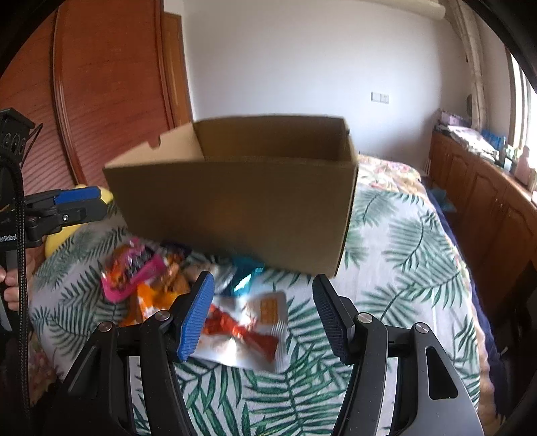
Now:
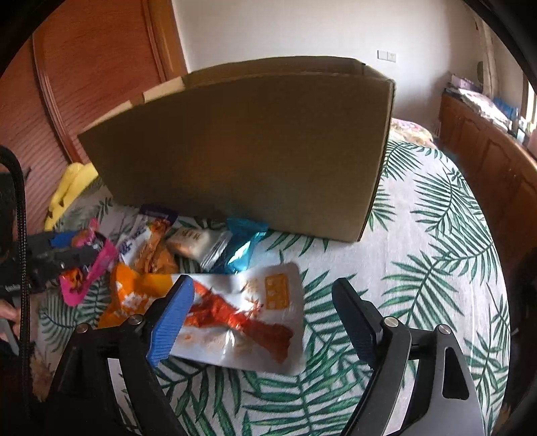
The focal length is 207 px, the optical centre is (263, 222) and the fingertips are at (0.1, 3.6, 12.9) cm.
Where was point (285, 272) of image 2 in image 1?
[275, 298]
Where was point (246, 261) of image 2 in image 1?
[247, 289]
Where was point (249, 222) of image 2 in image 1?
[250, 260]
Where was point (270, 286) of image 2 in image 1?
[264, 307]
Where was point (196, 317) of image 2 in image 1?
[207, 328]
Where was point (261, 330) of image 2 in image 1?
[256, 338]
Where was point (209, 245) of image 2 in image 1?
[219, 276]
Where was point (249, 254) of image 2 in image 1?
[250, 284]
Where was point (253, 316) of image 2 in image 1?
[250, 328]
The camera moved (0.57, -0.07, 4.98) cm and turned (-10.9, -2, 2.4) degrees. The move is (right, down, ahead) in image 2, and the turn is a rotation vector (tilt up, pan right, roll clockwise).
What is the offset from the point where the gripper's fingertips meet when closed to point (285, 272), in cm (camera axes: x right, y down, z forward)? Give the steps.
In image 1: (275, 298)
Lens distortion: too large to triangulate
Estimated depth ≈ 12.1 cm
Right of the camera = (x - centre x) · depth / focal length = (285 - 263) · 12.1 / 207 = 1.3 cm
Down from the camera = (y - centre y) · depth / focal length = (272 - 222) · 12.1 / 207 = 2.9 cm
From the fingertips = (right, down, depth) - fingertips = (1.3, 2.9, 12.1) - (0.1, 3.6, 12.9) = (1.2, -0.7, -0.8) cm
Between the fingers? yes
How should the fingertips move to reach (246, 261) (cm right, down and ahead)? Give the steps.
In image 1: (247, 289)
Lens distortion: too large to triangulate
Estimated depth ≈ 14.6 cm
Right of the camera = (x - centre x) · depth / focal length = (246 - 263) · 14.6 / 207 = -1.2 cm
Down from the camera = (y - centre y) · depth / focal length = (261 - 222) · 14.6 / 207 = 2.8 cm
From the fingertips = (right, down, depth) - fingertips = (-1.2, 2.8, 14.6) - (0.1, 3.6, 12.9) = (-1.3, -0.8, 1.7) cm
Between the fingers? no
